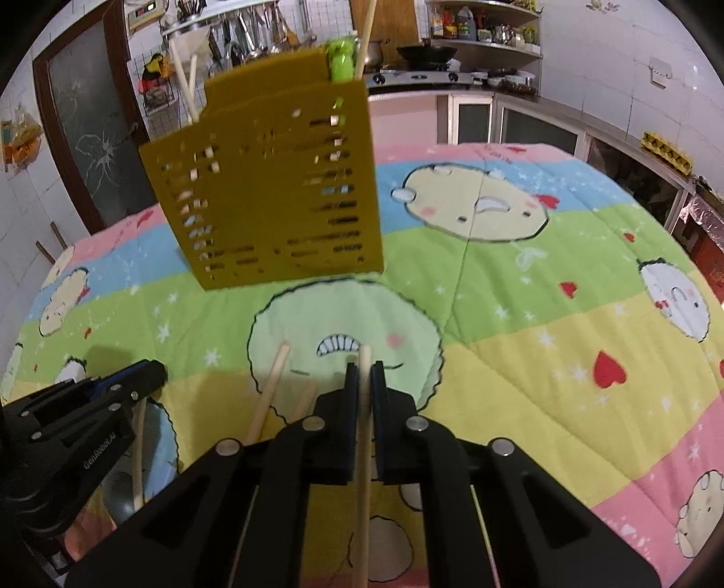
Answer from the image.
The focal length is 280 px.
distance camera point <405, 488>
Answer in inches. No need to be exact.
~4 inches
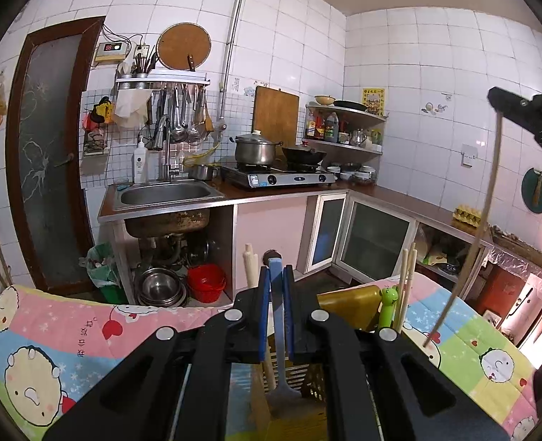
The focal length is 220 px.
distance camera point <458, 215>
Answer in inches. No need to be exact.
~43 inches
